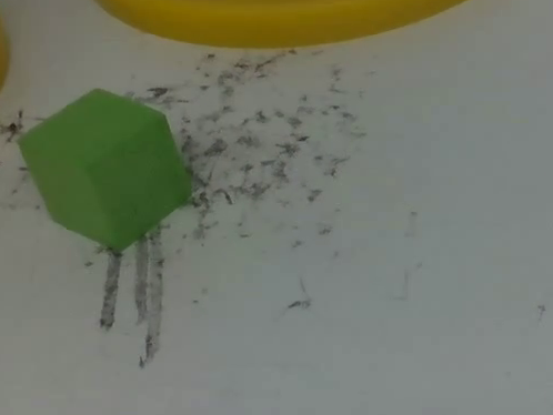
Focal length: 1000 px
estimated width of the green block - 50 mm
